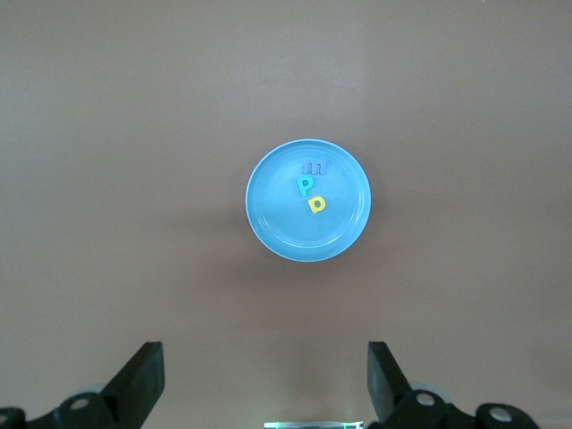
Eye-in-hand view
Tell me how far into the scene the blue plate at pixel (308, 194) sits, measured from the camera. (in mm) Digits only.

557

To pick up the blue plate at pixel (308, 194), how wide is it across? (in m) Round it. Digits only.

0.19

